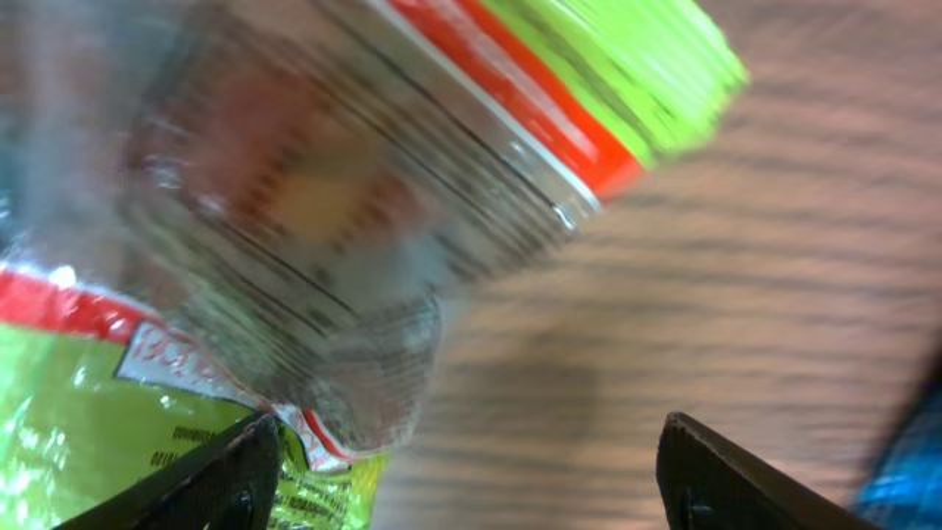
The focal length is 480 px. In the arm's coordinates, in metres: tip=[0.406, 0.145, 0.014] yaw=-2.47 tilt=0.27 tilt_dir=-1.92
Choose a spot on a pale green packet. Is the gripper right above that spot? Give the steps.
Pale green packet: pixel (115, 399)
Where the gripper would land: (447, 386)
Offset right in the picture ~ -0.066 m
Offset up in the picture ~ 0.008 m (measured in the arm's xy plane; from this camera angle, the point appears below the landing spot)
Picture right, in the arm's axes = (cos(yaw), sin(yaw)) = (cos(-2.47), sin(-2.47)) = (-0.783, -0.622)
Picture up, in the arm's axes = (-sin(yaw), cos(yaw)) = (0.622, -0.783)
Move = offset right * picture right + offset up * picture up = -0.066 * (-0.783, -0.622) + 0.008 * (0.622, -0.783) = (0.057, 0.035) m
Goal = tip + move = (0.406, 0.145) + (0.057, 0.035) = (0.463, 0.180) m
Distance to move = sqrt(0.057**2 + 0.035**2) = 0.067 m
Lined up (within 0.02 m)? 0.067 >= 0.02, so no
